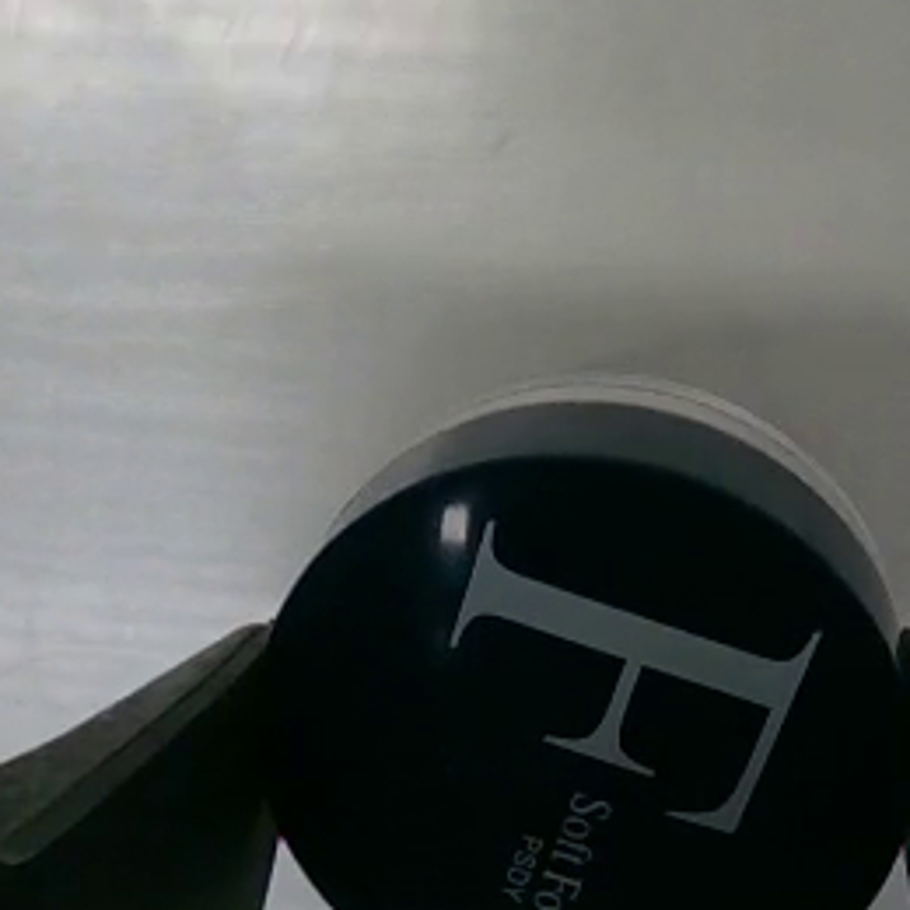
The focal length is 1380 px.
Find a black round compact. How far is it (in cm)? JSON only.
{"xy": [593, 771], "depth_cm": 13.1}
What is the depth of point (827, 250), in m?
0.167
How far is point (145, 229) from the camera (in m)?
0.162
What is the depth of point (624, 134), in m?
0.161
